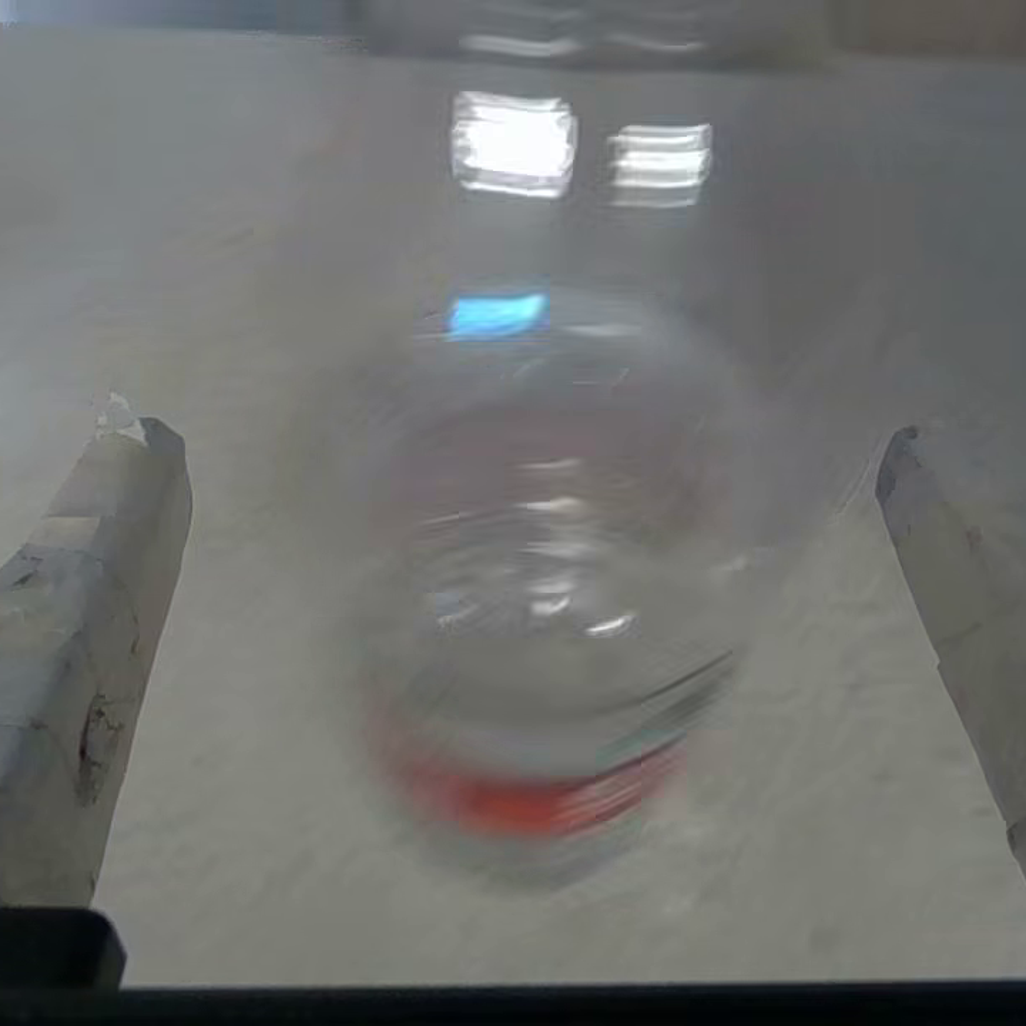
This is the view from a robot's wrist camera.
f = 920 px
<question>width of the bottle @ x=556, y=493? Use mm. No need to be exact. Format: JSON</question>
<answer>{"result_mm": 96}</answer>
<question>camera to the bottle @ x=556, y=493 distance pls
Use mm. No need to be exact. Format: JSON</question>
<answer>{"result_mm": 241}</answer>
